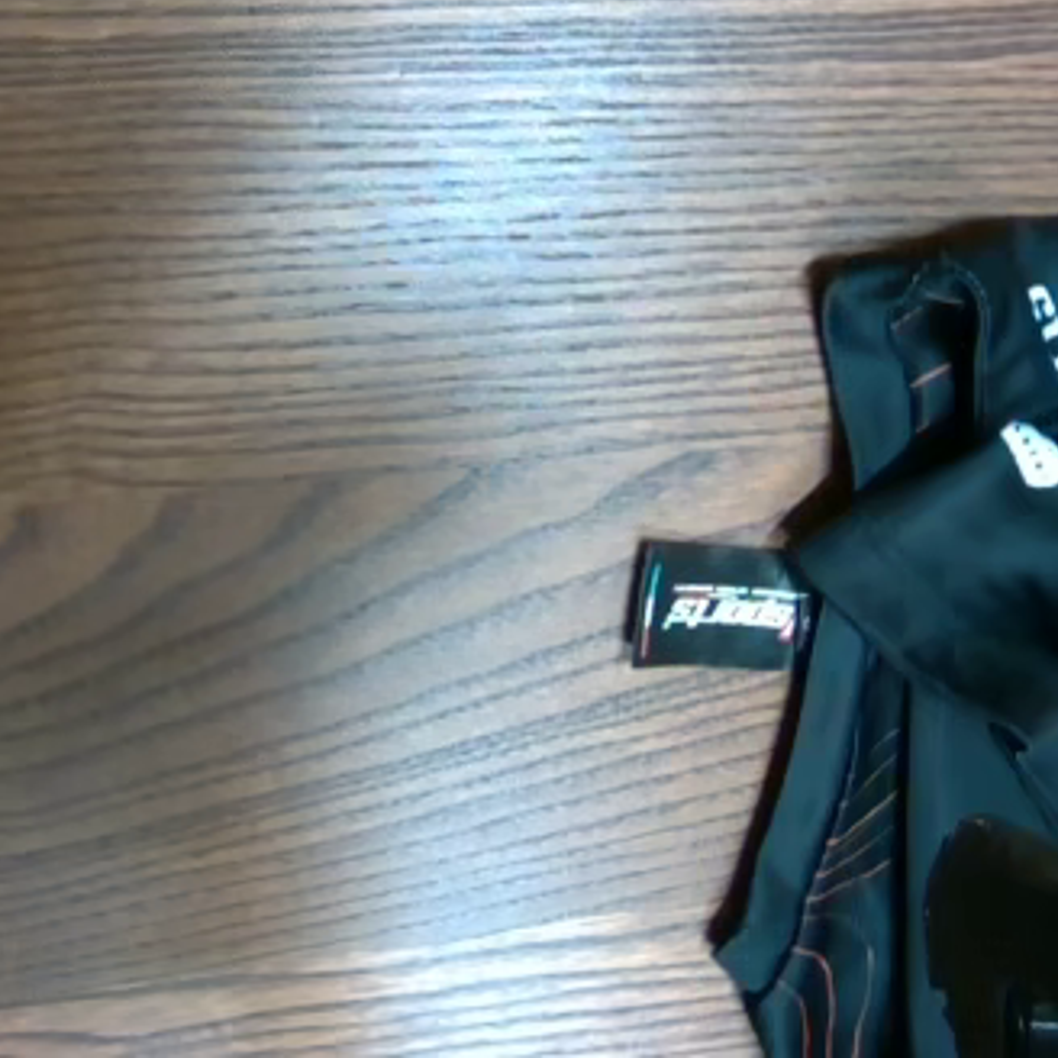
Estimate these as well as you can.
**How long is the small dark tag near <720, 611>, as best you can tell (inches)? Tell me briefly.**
The actual length of the small dark tag near <720, 611> is close to 1.7 inches.

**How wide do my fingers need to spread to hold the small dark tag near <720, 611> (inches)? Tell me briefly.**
The physical width of the small dark tag near <720, 611> comes out to 1.1 inches.

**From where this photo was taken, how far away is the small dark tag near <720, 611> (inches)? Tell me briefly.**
The range from the camera to the small dark tag near <720, 611> is 9.7 inches.

